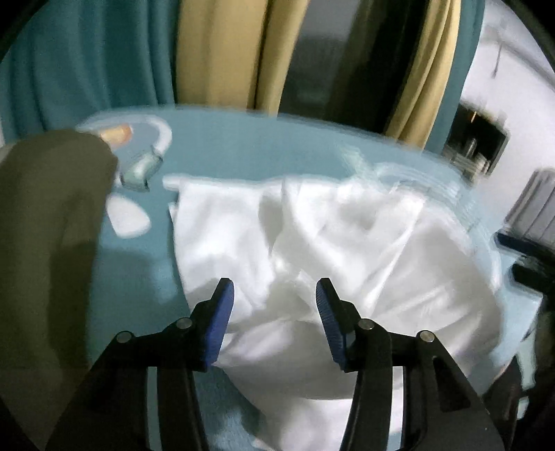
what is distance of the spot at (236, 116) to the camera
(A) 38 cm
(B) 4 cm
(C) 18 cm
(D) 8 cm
A
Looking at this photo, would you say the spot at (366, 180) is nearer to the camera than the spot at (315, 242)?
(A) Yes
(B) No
B
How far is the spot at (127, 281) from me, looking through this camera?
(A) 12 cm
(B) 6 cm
A
